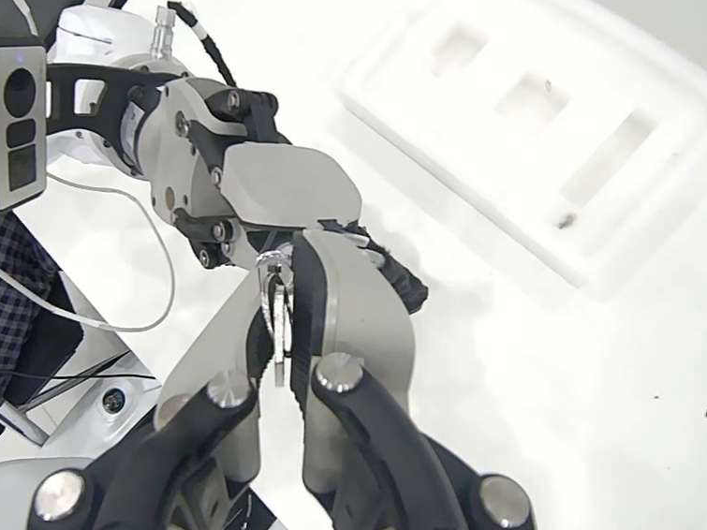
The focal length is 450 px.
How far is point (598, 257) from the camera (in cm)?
38.0
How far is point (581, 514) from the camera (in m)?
0.389
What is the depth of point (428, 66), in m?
0.450
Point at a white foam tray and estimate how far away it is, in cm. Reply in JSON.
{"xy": [576, 129], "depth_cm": 40.3}
